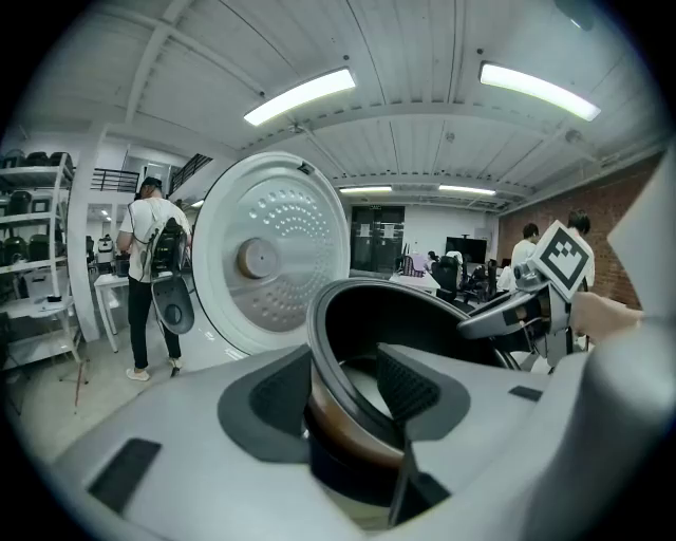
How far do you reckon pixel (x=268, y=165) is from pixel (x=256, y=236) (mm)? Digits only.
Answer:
79
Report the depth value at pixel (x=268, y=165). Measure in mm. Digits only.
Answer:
145
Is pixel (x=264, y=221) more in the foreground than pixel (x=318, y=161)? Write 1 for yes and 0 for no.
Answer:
1
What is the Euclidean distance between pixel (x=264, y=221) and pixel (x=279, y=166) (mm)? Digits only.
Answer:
68
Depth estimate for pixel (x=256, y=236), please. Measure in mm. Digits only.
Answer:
154
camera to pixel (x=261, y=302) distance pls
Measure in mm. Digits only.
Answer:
164
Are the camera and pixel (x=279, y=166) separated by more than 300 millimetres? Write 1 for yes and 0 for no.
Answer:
0
